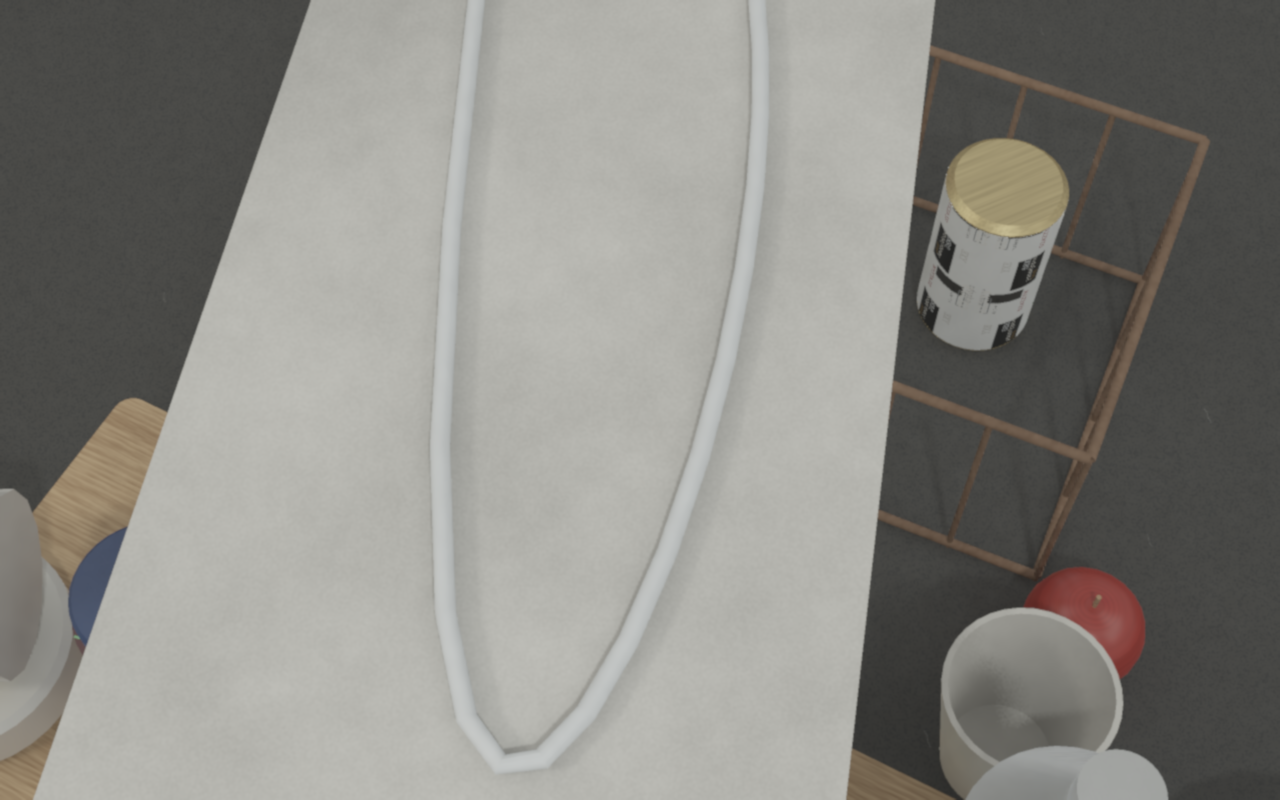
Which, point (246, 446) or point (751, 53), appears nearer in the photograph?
point (246, 446)

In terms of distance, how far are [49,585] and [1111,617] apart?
546mm

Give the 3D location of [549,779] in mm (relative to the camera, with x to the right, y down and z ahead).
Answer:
(-18, 74, 346)

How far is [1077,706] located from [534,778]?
59.4 centimetres

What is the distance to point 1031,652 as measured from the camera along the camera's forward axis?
88.9 centimetres

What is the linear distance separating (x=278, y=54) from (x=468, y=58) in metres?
0.767

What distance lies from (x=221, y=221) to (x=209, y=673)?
77.4cm

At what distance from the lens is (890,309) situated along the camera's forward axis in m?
0.402

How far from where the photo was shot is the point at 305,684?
0.356m

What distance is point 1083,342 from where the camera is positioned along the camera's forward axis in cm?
105.2

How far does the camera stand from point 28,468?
3.303ft

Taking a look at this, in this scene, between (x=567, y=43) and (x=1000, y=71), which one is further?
(x=1000, y=71)

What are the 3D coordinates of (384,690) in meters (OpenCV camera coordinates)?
(-0.051, 0.058, 0.356)

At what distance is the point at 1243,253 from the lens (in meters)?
1.084

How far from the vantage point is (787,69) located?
43.7 cm

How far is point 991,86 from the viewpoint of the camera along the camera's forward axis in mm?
1150

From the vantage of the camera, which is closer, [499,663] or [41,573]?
[499,663]

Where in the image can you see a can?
(991, 242)
